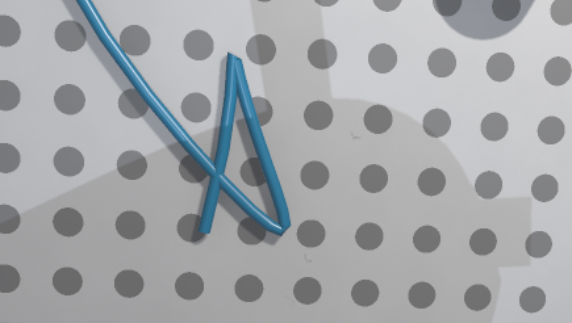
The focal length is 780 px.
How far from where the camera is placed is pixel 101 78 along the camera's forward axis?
0.392 m

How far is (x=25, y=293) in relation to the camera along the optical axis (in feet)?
1.317

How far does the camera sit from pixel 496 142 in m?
0.401

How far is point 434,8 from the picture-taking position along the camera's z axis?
39.3 cm

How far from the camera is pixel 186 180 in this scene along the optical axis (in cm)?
39.8

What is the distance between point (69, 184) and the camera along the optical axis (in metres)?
0.397

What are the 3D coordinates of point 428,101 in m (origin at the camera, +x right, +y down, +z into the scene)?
(0.072, -0.030, 0.398)

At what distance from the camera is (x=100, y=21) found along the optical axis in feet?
1.259

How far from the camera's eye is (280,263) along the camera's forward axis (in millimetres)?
404

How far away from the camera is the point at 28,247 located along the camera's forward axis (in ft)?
1.310
